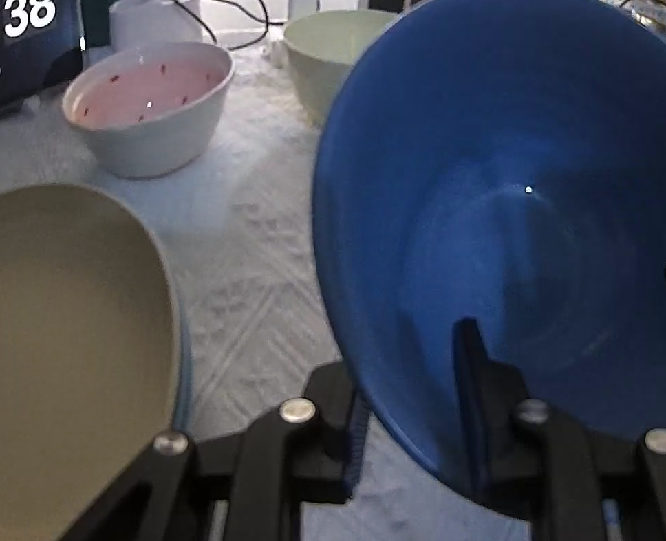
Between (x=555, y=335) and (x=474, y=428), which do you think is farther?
(x=555, y=335)

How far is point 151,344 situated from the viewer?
0.165 metres

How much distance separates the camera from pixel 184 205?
241mm

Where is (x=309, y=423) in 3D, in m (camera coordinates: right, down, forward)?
(-0.005, 0.031, 0.081)

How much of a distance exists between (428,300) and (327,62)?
0.163 metres

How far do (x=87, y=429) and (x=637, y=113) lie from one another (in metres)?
0.267

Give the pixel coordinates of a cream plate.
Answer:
[16,368]

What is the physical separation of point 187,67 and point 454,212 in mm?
234

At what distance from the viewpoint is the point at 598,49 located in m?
0.120

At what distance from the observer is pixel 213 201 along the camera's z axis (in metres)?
0.244

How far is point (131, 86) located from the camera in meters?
0.270

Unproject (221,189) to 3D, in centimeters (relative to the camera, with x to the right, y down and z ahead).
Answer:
(-7.0, -4.8, 25.0)

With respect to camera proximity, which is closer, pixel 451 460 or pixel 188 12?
pixel 451 460

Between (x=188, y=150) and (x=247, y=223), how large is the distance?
64 mm

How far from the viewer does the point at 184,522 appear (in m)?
0.064

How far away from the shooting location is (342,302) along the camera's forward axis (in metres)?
0.085

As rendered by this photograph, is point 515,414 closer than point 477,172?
Yes

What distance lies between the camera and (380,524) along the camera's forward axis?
13.9 cm
